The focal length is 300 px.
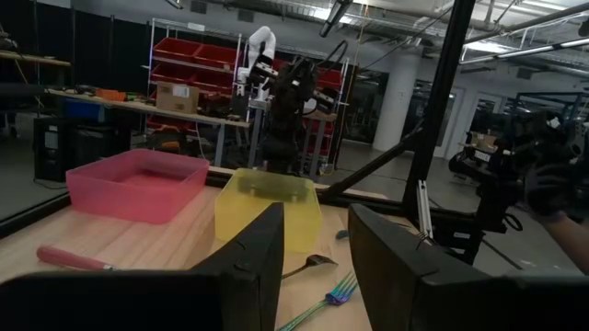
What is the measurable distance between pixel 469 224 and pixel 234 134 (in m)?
2.711

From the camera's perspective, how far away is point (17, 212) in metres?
0.447

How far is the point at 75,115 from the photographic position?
2.978 metres

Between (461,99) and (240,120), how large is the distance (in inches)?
148.46

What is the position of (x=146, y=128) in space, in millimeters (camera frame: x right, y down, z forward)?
(-1660, -444, 3286)

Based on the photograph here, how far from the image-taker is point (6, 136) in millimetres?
3472

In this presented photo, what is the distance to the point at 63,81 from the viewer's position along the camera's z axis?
11.549ft

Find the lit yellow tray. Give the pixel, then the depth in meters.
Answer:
[296,219], 0.497 meters

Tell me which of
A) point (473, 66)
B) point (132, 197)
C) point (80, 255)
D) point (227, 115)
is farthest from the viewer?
point (473, 66)

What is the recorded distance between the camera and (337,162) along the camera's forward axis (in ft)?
13.433

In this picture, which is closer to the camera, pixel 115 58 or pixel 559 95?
pixel 115 58

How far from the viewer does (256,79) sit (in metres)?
0.584

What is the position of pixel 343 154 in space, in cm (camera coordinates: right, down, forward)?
(70.5, -20.0, 446.5)

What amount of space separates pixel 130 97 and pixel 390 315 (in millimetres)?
3415

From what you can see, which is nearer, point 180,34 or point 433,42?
point 180,34

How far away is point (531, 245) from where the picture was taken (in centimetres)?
305.5

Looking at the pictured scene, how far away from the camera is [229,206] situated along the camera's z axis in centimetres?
49.7

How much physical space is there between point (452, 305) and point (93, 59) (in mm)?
4546
